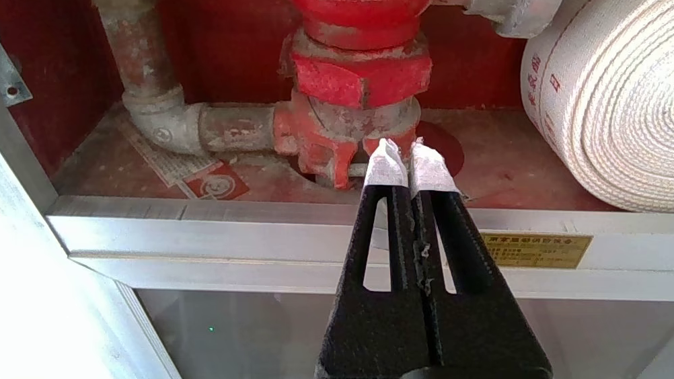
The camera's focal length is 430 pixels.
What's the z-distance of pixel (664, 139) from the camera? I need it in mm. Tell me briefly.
Looking through the camera, pixel (664, 139) is about 257 millimetres away.

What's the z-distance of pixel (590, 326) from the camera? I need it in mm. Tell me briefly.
Looking through the camera, pixel (590, 326) is about 338 millimetres away.

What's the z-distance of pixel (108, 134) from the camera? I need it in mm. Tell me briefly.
Looking through the camera, pixel (108, 134) is about 383 millimetres away.

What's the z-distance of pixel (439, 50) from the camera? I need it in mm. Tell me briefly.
Looking through the camera, pixel (439, 50) is about 357 millimetres away.

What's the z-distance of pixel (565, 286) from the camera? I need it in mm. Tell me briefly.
Looking through the camera, pixel (565, 286) is about 301 millimetres away.

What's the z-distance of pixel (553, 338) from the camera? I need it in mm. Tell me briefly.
Looking through the camera, pixel (553, 338) is about 354 millimetres away.

